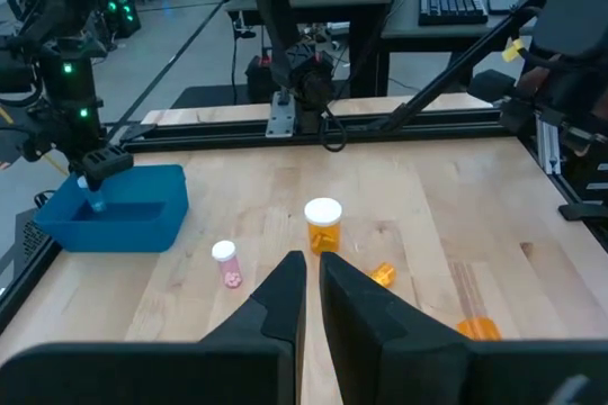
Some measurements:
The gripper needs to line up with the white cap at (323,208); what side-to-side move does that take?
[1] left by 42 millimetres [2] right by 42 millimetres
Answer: [2] right by 42 millimetres
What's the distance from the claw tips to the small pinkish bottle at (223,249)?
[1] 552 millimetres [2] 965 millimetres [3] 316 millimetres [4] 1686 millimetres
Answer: [3] 316 millimetres
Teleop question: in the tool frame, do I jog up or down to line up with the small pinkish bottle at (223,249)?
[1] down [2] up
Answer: [1] down
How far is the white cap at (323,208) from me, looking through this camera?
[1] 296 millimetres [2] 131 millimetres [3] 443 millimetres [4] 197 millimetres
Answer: [3] 443 millimetres
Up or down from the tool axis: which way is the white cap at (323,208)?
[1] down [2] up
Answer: [1] down
